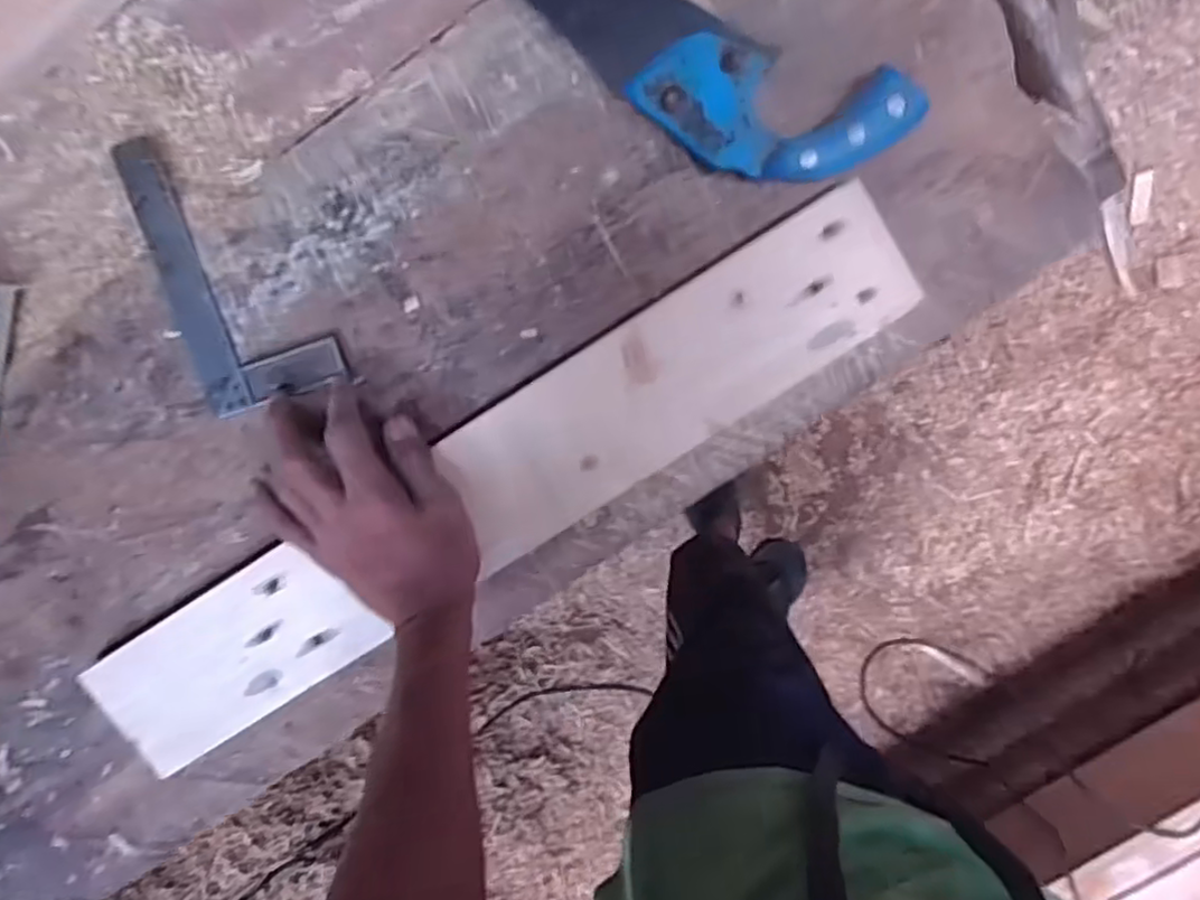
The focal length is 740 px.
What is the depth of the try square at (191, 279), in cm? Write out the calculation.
Edge pixels: (148, 137), (261, 404)
Physical span: about 19.8 cm
Apparent span = sqrt((261 - 148)^2 + (404 - 137)^2) = 290 px
Distance = focal length * physical span / apparent span = 740 * 19.8 / 290 = 50.5 cm
